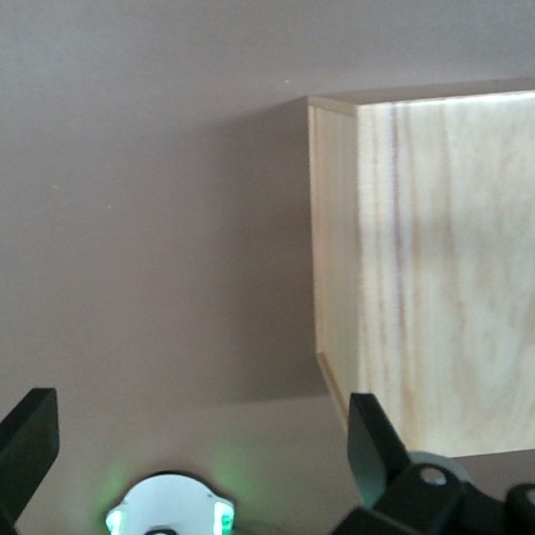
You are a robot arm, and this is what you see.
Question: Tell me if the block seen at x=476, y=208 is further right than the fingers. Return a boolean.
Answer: True

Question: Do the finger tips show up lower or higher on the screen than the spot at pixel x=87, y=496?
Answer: Higher

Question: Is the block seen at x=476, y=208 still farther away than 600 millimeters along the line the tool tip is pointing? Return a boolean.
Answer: False

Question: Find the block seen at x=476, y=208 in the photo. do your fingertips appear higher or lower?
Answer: Lower

